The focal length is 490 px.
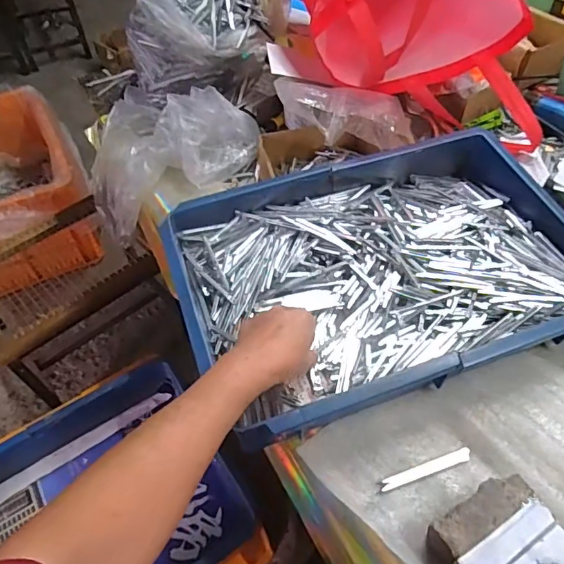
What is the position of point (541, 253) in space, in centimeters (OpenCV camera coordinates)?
(29.3, -3.3, 53.9)

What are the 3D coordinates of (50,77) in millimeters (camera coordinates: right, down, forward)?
(-820, -727, 1767)

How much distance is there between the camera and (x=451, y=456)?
1.491ft

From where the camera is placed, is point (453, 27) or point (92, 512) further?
point (453, 27)

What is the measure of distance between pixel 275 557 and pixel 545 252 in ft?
2.234

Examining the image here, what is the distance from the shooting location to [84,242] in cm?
120.9

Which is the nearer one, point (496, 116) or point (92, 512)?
point (92, 512)

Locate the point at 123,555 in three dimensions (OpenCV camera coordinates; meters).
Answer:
(-0.093, 0.161, 0.293)

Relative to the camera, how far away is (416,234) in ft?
1.835

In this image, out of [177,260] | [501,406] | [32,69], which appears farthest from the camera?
[32,69]

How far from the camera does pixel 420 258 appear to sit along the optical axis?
1.765ft

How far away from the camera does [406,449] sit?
0.459 m

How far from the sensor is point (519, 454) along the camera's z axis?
444 mm

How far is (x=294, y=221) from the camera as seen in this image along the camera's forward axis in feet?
1.838

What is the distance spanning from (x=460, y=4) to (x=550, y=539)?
0.697m

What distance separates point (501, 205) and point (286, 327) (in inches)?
12.98

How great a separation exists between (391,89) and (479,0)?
0.193 metres

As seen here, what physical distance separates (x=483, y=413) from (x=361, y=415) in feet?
0.387

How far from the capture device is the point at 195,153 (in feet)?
2.199

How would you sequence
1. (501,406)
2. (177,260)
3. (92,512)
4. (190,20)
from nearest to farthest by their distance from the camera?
(92,512) → (501,406) → (177,260) → (190,20)

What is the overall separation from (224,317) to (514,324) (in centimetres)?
29.5

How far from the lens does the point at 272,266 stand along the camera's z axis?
537mm

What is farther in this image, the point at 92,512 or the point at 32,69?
the point at 32,69
